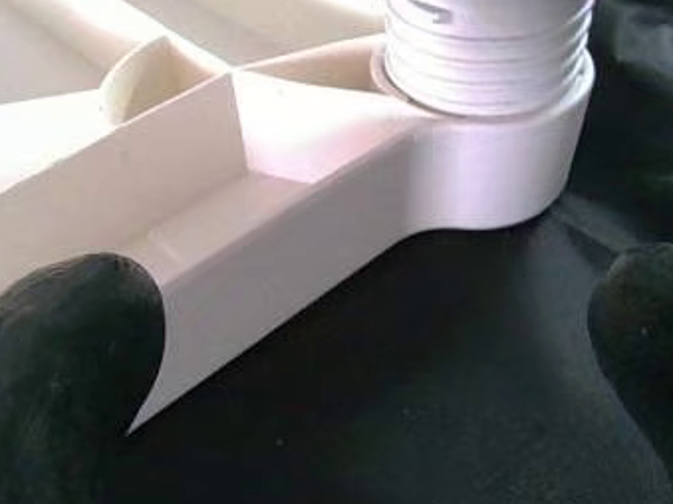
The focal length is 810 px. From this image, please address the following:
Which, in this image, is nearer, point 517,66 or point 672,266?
point 672,266

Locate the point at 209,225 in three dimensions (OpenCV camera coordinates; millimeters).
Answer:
(-30, -6, 190)

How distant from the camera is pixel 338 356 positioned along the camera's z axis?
0.20m

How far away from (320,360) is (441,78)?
0.244 feet

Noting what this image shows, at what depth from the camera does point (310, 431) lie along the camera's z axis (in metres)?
0.19

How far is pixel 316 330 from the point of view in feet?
0.69

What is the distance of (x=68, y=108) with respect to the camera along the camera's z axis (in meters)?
0.19

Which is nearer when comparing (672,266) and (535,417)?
(672,266)

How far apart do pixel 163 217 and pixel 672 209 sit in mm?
142

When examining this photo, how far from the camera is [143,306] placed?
3.68 inches

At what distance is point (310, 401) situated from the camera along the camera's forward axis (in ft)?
0.64

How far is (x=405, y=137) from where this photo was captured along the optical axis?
0.645 feet

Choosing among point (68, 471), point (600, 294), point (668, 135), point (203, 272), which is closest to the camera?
point (68, 471)

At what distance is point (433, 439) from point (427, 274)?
0.165 ft

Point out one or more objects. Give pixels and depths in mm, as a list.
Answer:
- corner socket (483,157): 204 mm

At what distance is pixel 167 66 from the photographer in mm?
208

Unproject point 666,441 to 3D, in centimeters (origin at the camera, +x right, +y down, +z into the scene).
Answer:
(3.4, 2.0, 8.6)

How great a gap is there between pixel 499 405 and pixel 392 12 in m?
0.10
